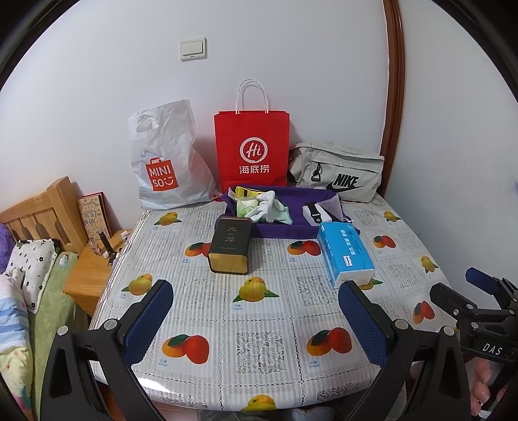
**Question:** Suppose a robot drags the grey NIKE pouch a little to the left. Relative to the image, is that toward the centre or away from the centre?
**Answer:** toward the centre

**Question:** If each were laid down on its own shelf, which would need the shorter shelf, the dark tea tin at (x=230, y=248) or the white MINISO bag at (x=165, y=162)?
**Answer:** the dark tea tin

